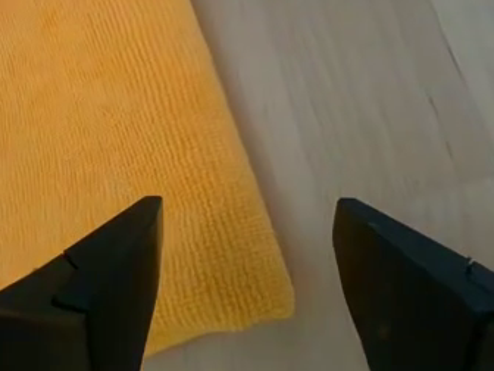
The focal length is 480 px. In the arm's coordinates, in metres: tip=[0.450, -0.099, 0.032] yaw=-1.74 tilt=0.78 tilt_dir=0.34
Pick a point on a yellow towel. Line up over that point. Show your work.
Yellow towel: pixel (37, 49)
Going straight down, the gripper lands at: (291, 236)
Offset right in the image: about -0.093 m
Offset up in the image: about 0.074 m
Image right, in the arm's axes = (cos(yaw), sin(yaw)) = (cos(-1.74), sin(-1.74)) = (-0.168, -0.986)
Image up, in the arm's axes = (-sin(yaw), cos(yaw)) = (0.986, -0.168)
Move = offset right * image right + offset up * image up = -0.093 * (-0.168, -0.986) + 0.074 * (0.986, -0.168) = (0.089, 0.079) m
Goal = tip + move = (0.450, -0.099) + (0.089, 0.079) = (0.539, -0.020) m
Distance to move = sqrt(0.089^2 + 0.079^2) = 0.119 m
Lined up before the move (within 0.02 m)? 0.119 >= 0.02, so no
